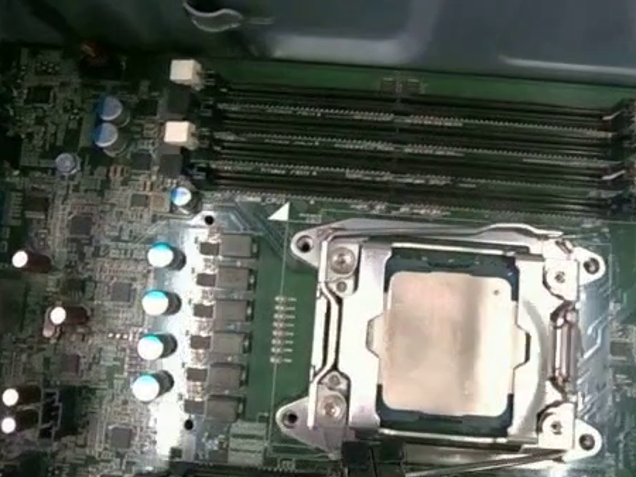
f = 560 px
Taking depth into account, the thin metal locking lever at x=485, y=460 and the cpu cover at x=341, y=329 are 61 mm apart.
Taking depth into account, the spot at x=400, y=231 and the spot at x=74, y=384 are 116 mm apart.
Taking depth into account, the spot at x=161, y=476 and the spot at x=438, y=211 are 117 mm apart.
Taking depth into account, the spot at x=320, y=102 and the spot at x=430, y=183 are 46 mm apart.
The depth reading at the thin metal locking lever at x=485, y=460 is 172 mm.
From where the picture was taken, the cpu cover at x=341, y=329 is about 176 mm away.
